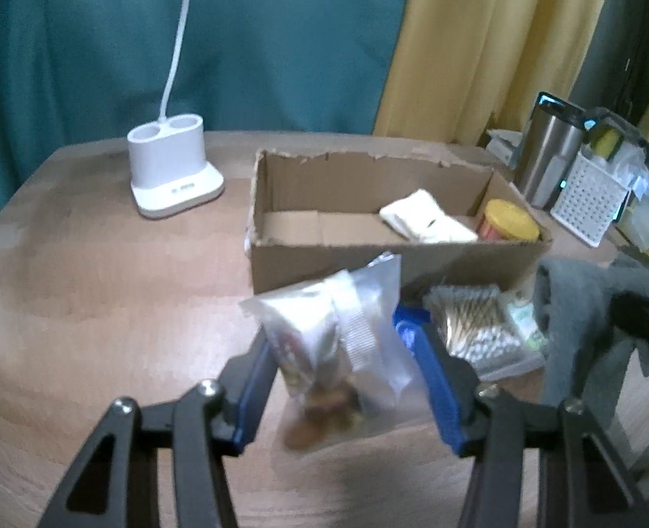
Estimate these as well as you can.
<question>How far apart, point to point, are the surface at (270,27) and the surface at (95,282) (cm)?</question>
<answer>38.2 centimeters.</answer>
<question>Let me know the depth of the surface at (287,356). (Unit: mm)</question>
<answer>106 millimeters.</answer>
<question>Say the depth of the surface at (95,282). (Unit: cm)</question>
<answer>20.9 centimeters.</answer>
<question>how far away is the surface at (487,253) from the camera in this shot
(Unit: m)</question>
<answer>0.208 meters.</answer>
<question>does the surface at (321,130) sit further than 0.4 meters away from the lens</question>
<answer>Yes.</answer>
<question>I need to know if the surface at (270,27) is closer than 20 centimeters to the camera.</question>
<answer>No.</answer>
